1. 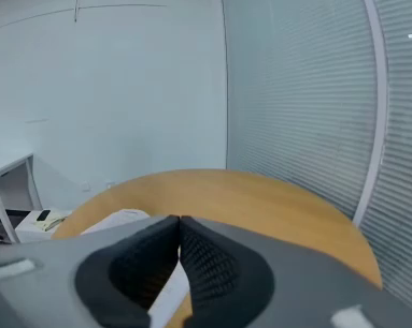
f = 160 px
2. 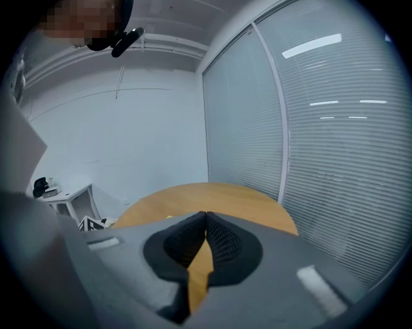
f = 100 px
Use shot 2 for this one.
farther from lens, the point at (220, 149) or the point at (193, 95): the point at (193, 95)
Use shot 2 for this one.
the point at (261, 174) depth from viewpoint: 2.5 ft
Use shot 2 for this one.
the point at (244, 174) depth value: 3.0 ft
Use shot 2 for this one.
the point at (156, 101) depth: 4.3 ft
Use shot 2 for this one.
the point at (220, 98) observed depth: 3.5 ft
